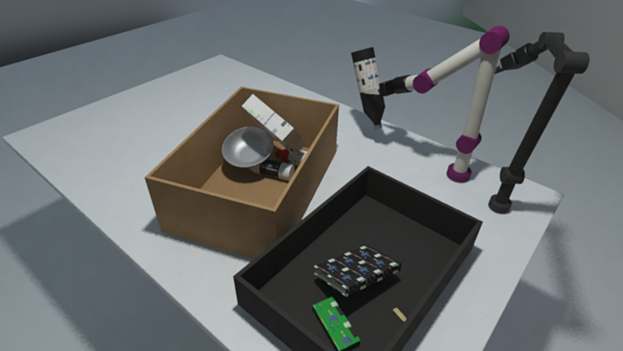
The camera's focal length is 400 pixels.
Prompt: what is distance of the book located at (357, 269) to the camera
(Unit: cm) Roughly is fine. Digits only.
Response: 109

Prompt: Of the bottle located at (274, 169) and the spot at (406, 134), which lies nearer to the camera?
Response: bottle located at (274, 169)

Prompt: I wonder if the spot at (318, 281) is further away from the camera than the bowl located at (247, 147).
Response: no

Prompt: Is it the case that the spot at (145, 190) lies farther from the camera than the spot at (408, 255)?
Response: yes

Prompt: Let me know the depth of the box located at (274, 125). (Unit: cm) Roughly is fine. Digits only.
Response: 135

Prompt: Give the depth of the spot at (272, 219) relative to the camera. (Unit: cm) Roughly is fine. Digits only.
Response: 107

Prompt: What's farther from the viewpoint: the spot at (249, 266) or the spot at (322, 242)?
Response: spot at (322, 242)

